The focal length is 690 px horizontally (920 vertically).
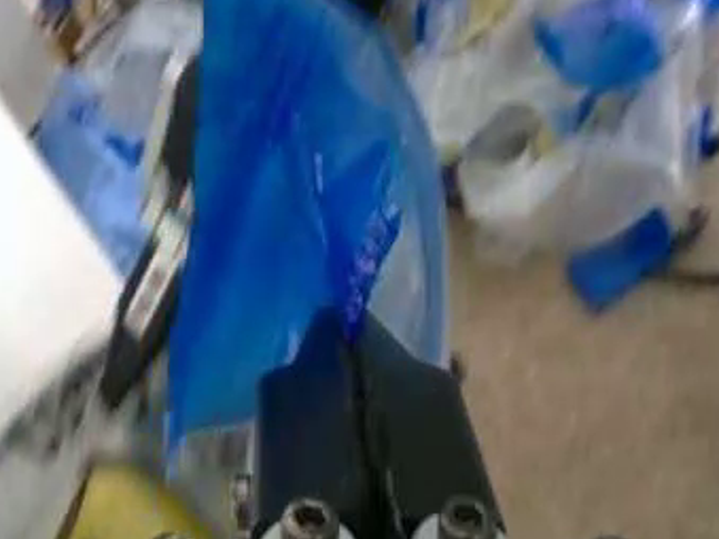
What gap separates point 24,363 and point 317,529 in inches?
21.55

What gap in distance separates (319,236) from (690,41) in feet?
2.125

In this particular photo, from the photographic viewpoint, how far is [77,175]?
0.980m

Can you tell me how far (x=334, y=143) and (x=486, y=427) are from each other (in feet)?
1.821

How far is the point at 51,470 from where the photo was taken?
0.873 ft

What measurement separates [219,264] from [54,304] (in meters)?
0.561

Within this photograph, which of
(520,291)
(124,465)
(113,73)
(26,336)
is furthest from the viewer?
(113,73)

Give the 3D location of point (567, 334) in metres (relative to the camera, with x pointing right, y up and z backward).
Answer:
(0.192, -0.046, -0.670)

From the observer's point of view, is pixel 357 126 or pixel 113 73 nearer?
pixel 357 126

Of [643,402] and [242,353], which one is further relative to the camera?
[643,402]

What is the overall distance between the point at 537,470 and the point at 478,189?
0.266m

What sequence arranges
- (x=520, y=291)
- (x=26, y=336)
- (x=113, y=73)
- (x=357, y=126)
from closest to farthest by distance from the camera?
(x=357, y=126)
(x=26, y=336)
(x=520, y=291)
(x=113, y=73)

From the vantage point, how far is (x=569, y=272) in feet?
2.332

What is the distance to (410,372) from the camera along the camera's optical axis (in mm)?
120

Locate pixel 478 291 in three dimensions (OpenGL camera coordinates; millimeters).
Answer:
(128, -19, -775)

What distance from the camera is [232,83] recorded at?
11.9cm

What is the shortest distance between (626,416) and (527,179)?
231 millimetres

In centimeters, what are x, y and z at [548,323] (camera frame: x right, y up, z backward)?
(18.0, -4.0, -69.0)

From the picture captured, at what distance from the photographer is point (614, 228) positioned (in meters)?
0.684

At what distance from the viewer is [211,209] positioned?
0.407 feet

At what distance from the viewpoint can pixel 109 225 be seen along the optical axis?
3.196ft

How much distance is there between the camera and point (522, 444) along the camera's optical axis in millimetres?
619

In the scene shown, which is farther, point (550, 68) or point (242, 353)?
point (550, 68)
